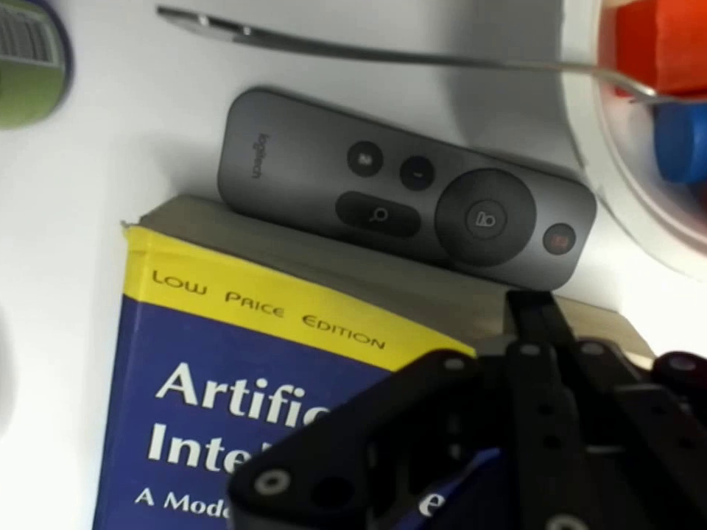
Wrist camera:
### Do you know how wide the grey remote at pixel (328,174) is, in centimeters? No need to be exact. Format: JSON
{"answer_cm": 5}

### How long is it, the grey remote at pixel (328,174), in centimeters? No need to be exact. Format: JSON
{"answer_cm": 14}

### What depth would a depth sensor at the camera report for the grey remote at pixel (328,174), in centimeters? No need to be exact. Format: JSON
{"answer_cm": 20}

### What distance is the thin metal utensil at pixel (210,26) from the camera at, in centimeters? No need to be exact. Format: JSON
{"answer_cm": 18}

